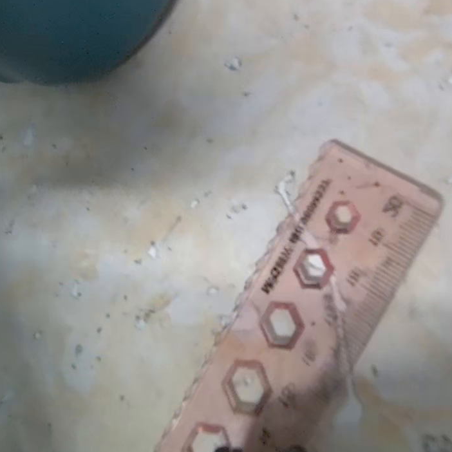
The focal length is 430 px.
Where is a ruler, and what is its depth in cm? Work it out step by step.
Location: (270, 386)
Edges: (197, 377), (310, 437)
Size in the image = √((310 - 197)² + (437 - 377)²) = 128 px
Physical size ≈ 3.1 cm
Depth = focal length × physical size / size in the image = 430 × 3.1 / 128 = 10.4 cm
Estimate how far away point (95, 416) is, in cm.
12.0
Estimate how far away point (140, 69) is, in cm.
13.3
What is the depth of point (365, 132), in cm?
10.5
